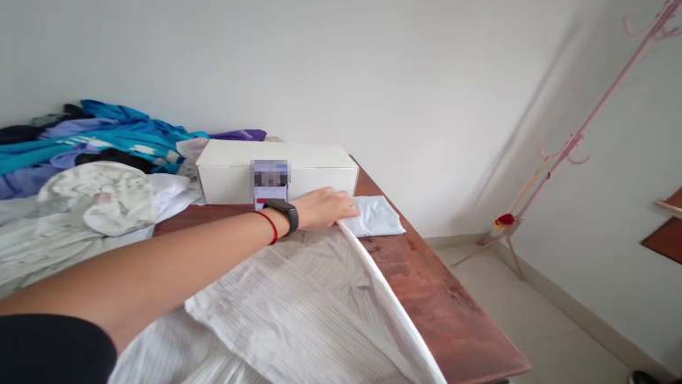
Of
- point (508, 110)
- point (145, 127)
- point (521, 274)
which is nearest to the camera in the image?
point (145, 127)

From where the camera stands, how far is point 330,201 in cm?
45.1

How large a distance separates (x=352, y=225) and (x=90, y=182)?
524 millimetres

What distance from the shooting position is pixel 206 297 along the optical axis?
1.295ft

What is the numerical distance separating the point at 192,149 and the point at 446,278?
69.1 centimetres

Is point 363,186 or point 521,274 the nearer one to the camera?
point 363,186

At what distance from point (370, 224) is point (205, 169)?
14.58 inches

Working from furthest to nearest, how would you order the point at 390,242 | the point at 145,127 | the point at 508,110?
1. the point at 508,110
2. the point at 145,127
3. the point at 390,242

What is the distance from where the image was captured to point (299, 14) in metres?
1.116

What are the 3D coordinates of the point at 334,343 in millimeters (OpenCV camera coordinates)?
(-7, 248, 323)

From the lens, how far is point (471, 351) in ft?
1.084

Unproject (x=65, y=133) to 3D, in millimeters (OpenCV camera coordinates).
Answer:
(-631, -174, 716)

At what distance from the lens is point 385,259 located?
0.505m

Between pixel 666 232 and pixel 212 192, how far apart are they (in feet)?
4.993

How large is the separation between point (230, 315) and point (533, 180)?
1.389 meters

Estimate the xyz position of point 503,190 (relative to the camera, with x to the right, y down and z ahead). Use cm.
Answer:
(87.7, -0.5, 141.1)

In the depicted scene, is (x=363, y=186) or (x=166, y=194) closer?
(x=166, y=194)

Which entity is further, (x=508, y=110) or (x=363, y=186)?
(x=508, y=110)

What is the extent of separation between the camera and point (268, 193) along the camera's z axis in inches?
23.68

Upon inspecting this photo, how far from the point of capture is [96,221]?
0.472m

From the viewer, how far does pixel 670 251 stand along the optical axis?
2.907 ft

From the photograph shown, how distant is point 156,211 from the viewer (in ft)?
1.818

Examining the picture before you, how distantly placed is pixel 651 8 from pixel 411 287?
148.6cm
